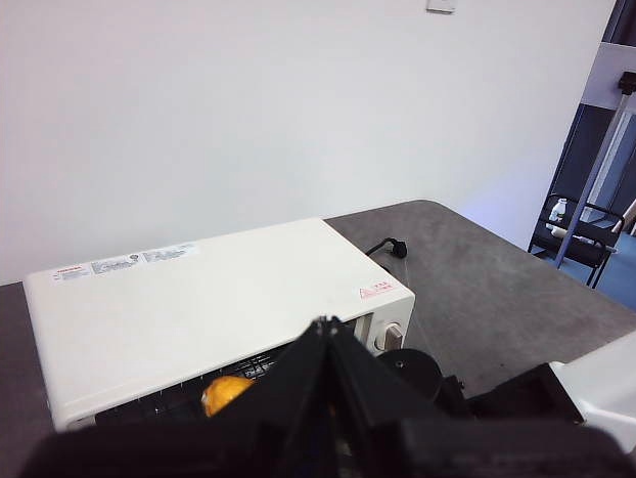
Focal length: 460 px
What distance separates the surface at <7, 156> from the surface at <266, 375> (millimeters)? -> 719
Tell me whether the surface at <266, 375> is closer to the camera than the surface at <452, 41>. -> yes
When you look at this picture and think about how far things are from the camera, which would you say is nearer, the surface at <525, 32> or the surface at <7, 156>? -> surface at <7, 156>
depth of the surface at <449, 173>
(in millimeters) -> 1190
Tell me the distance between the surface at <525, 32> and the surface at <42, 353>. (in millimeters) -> 1142
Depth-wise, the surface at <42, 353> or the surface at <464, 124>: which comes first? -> surface at <42, 353>
